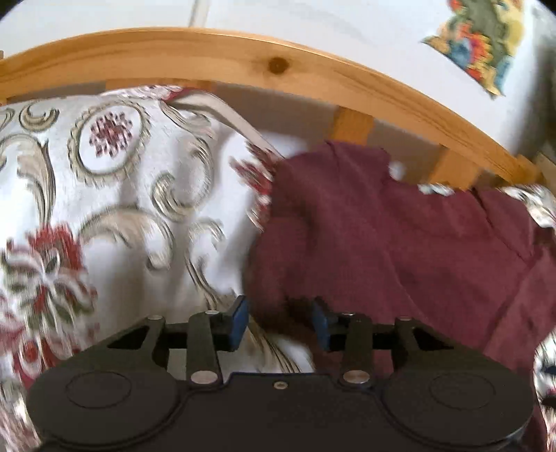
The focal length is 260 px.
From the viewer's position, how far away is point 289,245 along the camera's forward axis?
8.39 inches

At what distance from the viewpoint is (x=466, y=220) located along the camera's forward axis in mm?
307

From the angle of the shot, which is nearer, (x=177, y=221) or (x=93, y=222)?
(x=93, y=222)

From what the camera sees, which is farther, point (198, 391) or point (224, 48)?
point (224, 48)

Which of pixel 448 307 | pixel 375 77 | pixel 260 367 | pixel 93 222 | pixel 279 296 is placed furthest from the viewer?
pixel 375 77

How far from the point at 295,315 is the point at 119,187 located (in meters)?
0.162

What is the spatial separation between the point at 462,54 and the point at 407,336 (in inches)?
18.83

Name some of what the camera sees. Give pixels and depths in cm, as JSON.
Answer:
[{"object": "bedspread", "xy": [104, 195], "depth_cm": 15.1}]

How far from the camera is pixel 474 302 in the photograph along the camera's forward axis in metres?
0.224

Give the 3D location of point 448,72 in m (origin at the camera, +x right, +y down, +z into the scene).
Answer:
(0.280, -0.279, 0.299)

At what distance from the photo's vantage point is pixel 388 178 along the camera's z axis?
0.320 meters

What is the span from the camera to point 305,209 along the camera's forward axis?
0.237 m

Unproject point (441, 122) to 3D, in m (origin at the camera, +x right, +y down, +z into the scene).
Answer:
(0.229, -0.166, 0.291)

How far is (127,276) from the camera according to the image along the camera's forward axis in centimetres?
15.2

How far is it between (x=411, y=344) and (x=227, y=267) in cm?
16.3

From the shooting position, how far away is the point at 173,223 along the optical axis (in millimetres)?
193

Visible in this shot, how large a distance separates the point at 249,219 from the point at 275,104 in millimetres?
141

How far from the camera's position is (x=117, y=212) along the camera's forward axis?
0.516 ft
